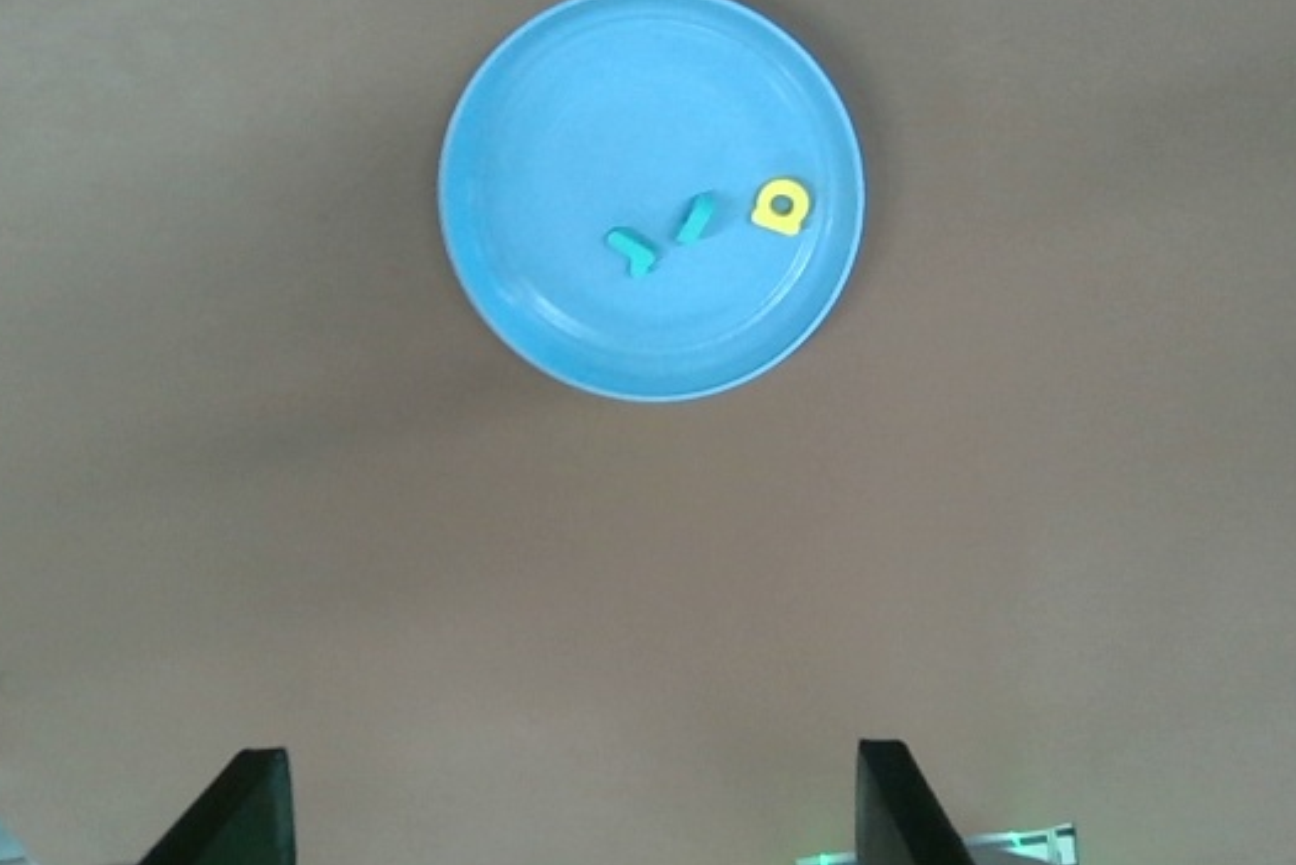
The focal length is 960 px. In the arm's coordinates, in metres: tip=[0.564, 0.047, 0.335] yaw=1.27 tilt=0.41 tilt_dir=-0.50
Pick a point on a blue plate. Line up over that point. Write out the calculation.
Blue plate: pixel (636, 99)
Spot straight below the gripper: (676, 204)
Gap right in the image ≈ -0.018 m
Gap up in the image ≈ 0.049 m
Image right, in the arm's axes = (cos(yaw), sin(yaw)) = (cos(1.27), sin(1.27)) = (0.296, 0.955)
Image up, in the arm's axes = (-sin(yaw), cos(yaw)) = (-0.955, 0.296)
Move = gap right * image right + gap up * image up = -0.018 * (0.296, 0.955) + 0.049 * (-0.955, 0.296) = (-0.052, -0.003) m
Goal = tip + move = (0.564, 0.047) + (-0.052, -0.003) = (0.512, 0.044) m
Distance to move = sqrt((-0.052)^2 + (-0.003)^2) = 0.052 m
Lined up already (within 0.02 m)? 0.052 >= 0.02, so no
